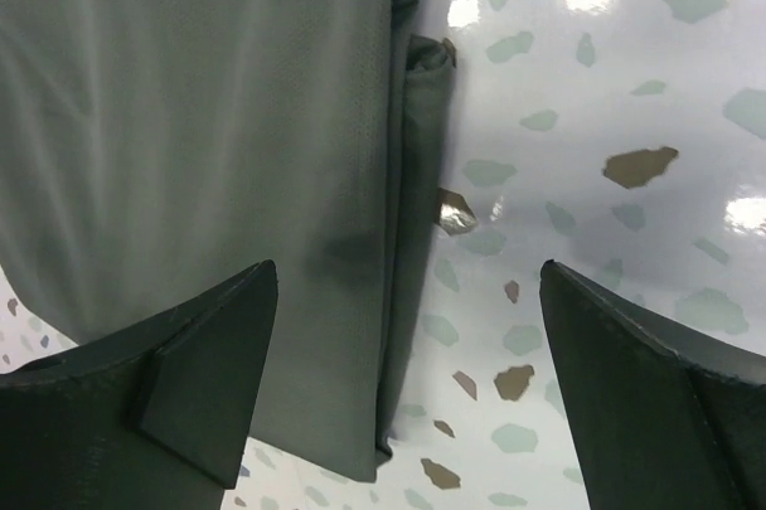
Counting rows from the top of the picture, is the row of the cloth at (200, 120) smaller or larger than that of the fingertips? smaller
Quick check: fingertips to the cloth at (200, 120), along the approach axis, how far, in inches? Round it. 3 in
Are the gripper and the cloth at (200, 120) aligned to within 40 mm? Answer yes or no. no
